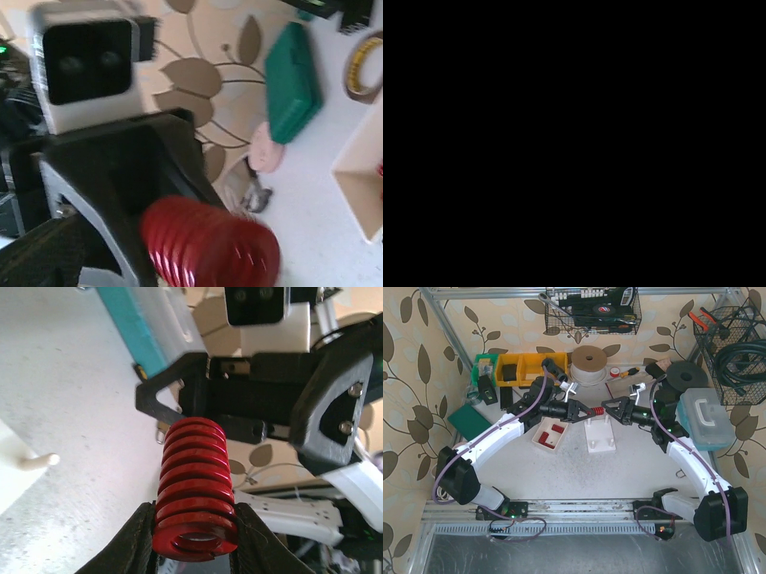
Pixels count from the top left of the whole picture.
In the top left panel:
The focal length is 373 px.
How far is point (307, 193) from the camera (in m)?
0.587
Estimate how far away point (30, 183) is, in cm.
15.5
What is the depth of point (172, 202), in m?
0.116
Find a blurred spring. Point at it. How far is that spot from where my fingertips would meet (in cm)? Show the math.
Where the fingertips would meet: pixel (225, 232), depth ≈ 9.6 cm
Blurred spring: pixel (211, 257), depth ≈ 9.1 cm
Forward = object depth - fingertip depth = 9.1 - 9.6 = -0.5 cm
Right of the fingertips ≈ -0.4 cm
Down from the fingertips ≈ 0.5 cm
Straight-line distance = sqrt(forward^2 + right^2 + down^2) = sqrt((-0.5)^2 + (-0.4)^2 + 0.5^2) = 0.8 cm
